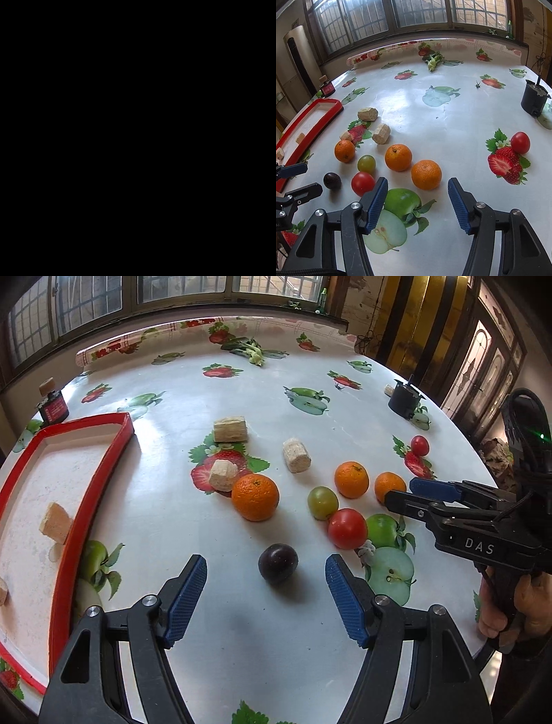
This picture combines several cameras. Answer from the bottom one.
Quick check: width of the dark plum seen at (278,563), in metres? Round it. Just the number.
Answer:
0.03
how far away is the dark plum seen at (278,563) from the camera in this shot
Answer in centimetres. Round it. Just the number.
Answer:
13
